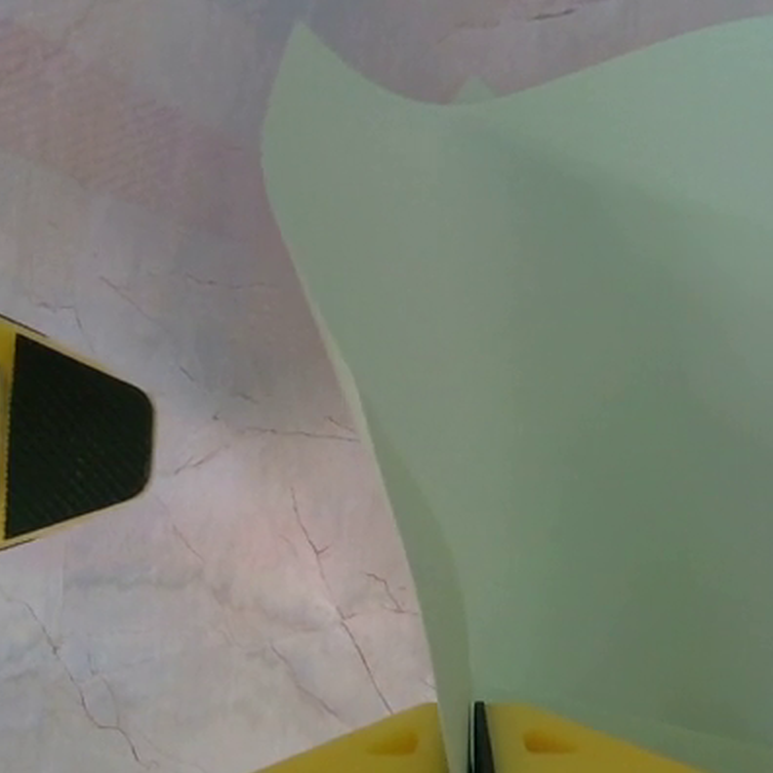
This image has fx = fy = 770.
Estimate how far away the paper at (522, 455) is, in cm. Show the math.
True span ~ 10.1 cm
Opposite edges: (508, 689), (545, 87)
Span in pixels = sqrt((545 - 508)**2 + (689 - 87)**2) = 603 px
Distance = focal length * true span / span in pixels = 770 * 10.1 / 603 = 12.9 cm
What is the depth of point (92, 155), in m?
0.25
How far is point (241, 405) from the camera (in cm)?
17.5
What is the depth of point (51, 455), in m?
0.11
